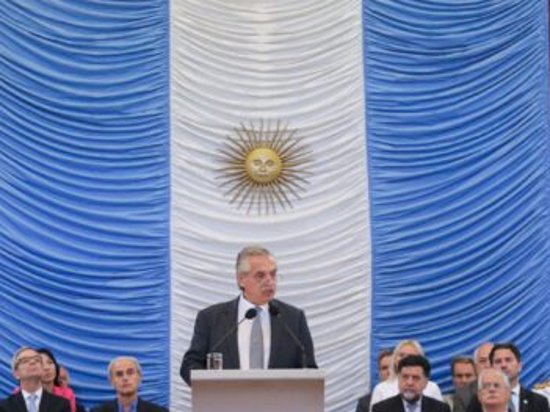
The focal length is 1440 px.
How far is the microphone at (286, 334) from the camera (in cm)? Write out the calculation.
Edges: (286, 303), (285, 369)
Real size across the view: about 24.7 cm
Size in the image = sqrt((286 - 285)^2 + (369 - 303)^2) = 66 px
Depth = focal length * real size / size in the image = 1440 * 24.7 / 66 = 538.9 cm
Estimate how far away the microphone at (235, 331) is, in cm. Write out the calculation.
Edges: (231, 300), (231, 370)
Real size across the view: about 26.4 cm
Size in the image = 370 - 300 = 70 px
Depth = focal length * real size / size in the image = 1440 * 26.4 / 70 = 543.1 cm
